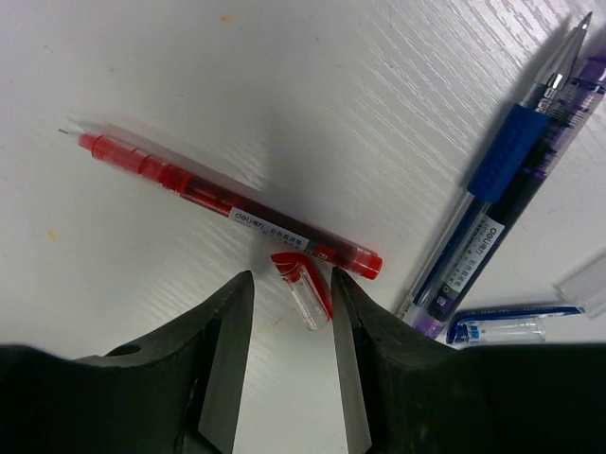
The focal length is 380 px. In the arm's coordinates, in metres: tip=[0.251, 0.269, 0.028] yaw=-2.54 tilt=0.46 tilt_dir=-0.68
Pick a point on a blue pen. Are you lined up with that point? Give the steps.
Blue pen: at (526, 120)
Where the gripper would land: (292, 276)
Offset right in the image ≈ 0.072 m
Offset up in the image ≈ 0.062 m
Image right, in the arm's axes = (cos(yaw), sin(yaw)) = (cos(-2.54), sin(-2.54)) = (-0.824, -0.566)
Image up, in the arm's axes = (-sin(yaw), cos(yaw)) = (0.566, -0.824)
Move = offset right × image right + offset up × image up = 0.072 × (-0.824, -0.566) + 0.062 × (0.566, -0.824) = (-0.024, -0.092) m
Goal = tip + move = (0.251, 0.269) + (-0.024, -0.092) = (0.227, 0.177) m
Distance to move = √((-0.024)² + (-0.092)²) = 0.095 m
Lined up (within 0.02 m)? 0.095 ≥ 0.02, so no
